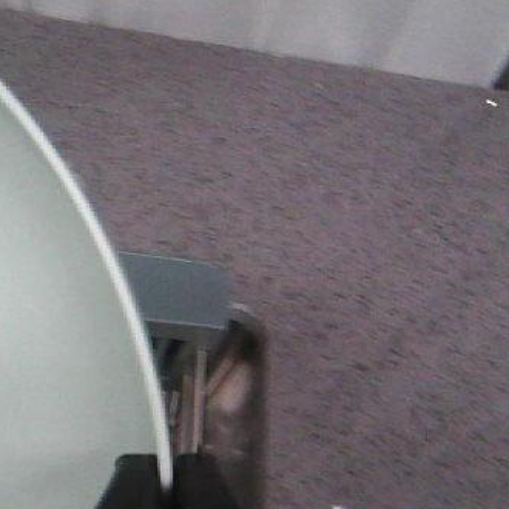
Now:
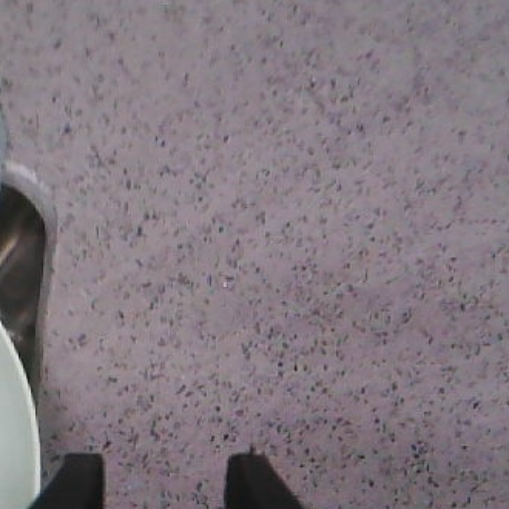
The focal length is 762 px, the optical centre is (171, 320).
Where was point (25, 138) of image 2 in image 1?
[241, 286]
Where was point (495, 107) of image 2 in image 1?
out of view
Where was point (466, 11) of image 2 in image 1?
out of view
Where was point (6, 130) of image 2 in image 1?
[228, 283]
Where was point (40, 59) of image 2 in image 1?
[244, 238]
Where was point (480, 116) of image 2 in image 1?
out of view
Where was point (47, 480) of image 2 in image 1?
on the gripper
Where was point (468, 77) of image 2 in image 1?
out of view
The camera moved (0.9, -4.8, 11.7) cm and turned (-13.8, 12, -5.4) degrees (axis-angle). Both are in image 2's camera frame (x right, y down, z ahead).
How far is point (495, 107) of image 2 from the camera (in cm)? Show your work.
In image 1: out of view, so can't triangulate
Estimated depth: about 33.9 cm
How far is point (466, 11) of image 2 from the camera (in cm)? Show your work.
In image 1: out of view, so can't triangulate
Estimated depth: about 34.3 cm
